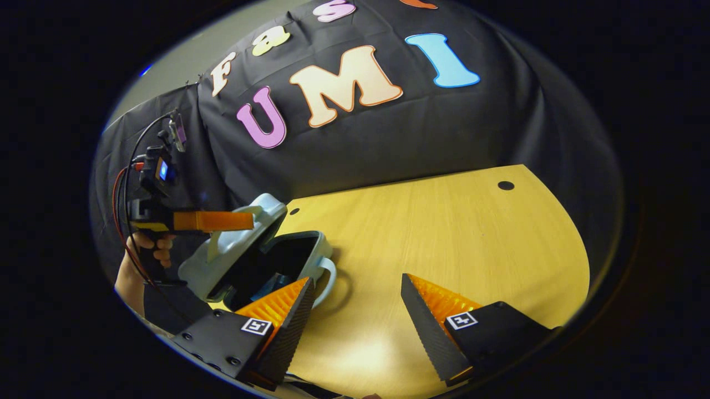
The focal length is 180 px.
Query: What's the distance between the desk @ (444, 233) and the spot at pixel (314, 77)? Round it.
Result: 78 cm
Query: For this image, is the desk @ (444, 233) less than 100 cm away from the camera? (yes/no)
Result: yes
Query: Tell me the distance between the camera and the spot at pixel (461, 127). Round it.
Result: 51 cm
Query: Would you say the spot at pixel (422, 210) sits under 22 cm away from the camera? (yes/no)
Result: no
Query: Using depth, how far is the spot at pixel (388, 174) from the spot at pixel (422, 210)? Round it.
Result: 27 cm
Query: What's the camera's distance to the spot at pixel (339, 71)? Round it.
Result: 50 cm
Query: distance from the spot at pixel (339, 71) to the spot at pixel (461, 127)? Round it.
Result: 52 cm
